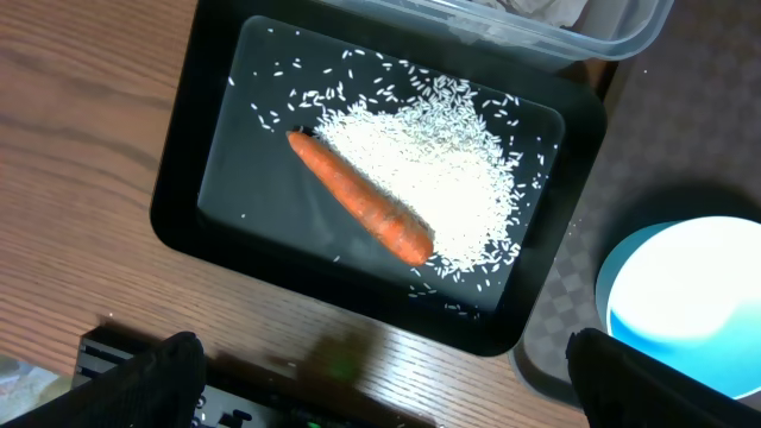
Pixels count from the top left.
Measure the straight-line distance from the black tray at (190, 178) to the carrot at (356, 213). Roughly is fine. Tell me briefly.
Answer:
About 13cm, straight-line.
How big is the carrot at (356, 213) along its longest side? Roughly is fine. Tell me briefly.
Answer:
13cm end to end.
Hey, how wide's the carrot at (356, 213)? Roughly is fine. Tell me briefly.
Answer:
3cm, roughly.
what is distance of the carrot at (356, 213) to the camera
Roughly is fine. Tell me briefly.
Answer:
Roughly 27cm.
